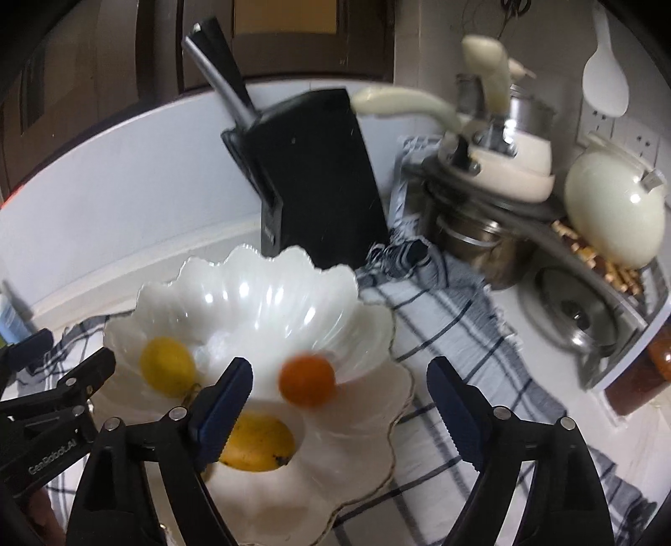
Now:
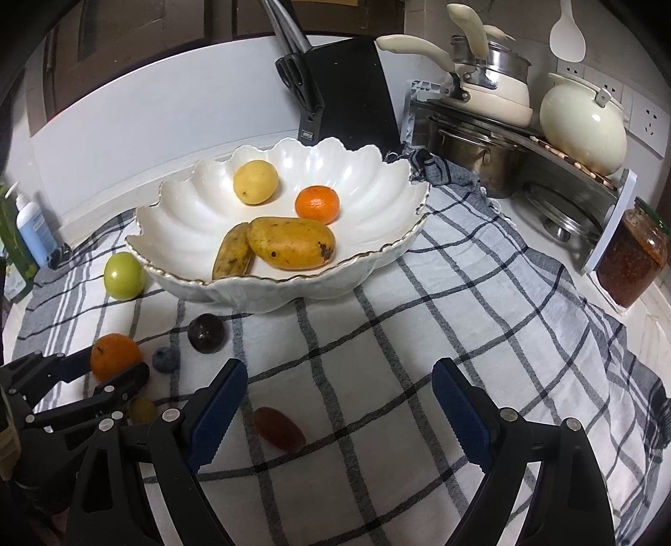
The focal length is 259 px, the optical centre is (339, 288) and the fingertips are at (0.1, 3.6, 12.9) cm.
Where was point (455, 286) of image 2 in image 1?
[432, 469]
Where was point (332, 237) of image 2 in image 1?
[291, 443]
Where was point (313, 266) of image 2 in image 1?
[270, 470]
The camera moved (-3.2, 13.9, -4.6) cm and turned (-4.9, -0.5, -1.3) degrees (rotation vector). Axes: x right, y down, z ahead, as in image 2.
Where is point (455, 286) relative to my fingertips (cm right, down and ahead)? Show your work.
Match in image 1: (432, 469)
Lens distortion: too large to triangulate
Depth ≈ 22.3 cm
Right of the camera ≈ 10.7 cm
Down from the camera ≈ -0.2 cm
Offset = (right, down, depth) − fingertips = (10.7, -0.2, 22.3) − (0.1, 3.6, 12.9) = (10.6, -3.8, 9.4) cm
Would the fingertips close on that exact spot? no
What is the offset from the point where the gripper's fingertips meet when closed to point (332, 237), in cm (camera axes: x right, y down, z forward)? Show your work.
Match in image 1: (291, 443)
Lens distortion: too large to triangulate
Depth ≈ 21.0 cm
Right of the camera = (x − centre x) × depth ÷ focal length = (332 − 339) × 21.0 ÷ 259 = -0.6 cm
Down from the camera = (y − centre y) × depth ÷ focal length = (237 − 288) × 21.0 ÷ 259 = -4.1 cm
Offset = (right, down, depth) − fingertips = (-0.6, -4.1, 21.0) − (0.1, 3.6, 12.9) = (-0.7, -7.7, 8.1) cm
Would the fingertips close on that exact spot? no
